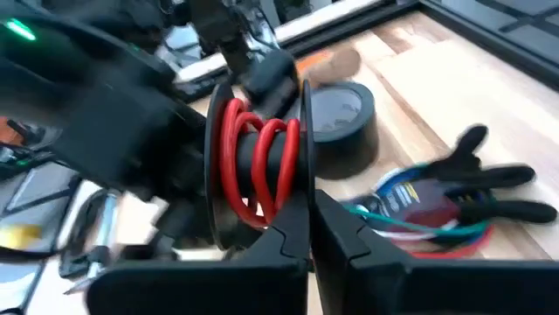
So how much further back is point (x=488, y=220) than point (x=102, y=130), then? Give it in inches.
5.1
Find the depth of the grey tape roll seen at (x=345, y=122). Give it in inches.
12.3
How far does the black spool seen at (x=245, y=156) lie from the point of view of this shot? Give it in inches.
4.7
How far away does point (x=93, y=149) sit from the point where this was shot? Give it in inches.
4.9
Based on this photo, what's the distance between the black spool seen at (x=245, y=156) and point (x=102, y=130)? Give it in inches.
2.5
How do point (x=234, y=164) and point (x=467, y=211) compare, which is closer to the camera?
point (x=234, y=164)
Range to point (x=326, y=114)? Give it in inches.
13.3
I want to know how far point (x=406, y=232) is from the camera. Give it in inches.
10.4
